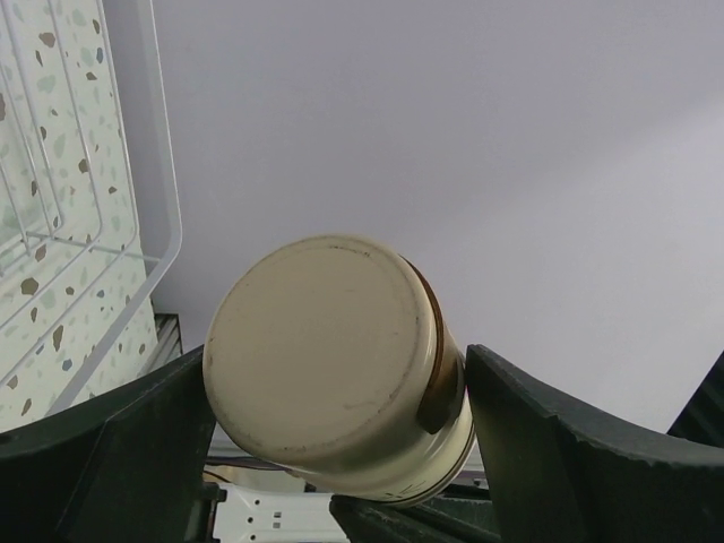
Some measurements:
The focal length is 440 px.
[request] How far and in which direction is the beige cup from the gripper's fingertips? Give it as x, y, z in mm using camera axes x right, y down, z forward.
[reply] (-1, -4, -39)
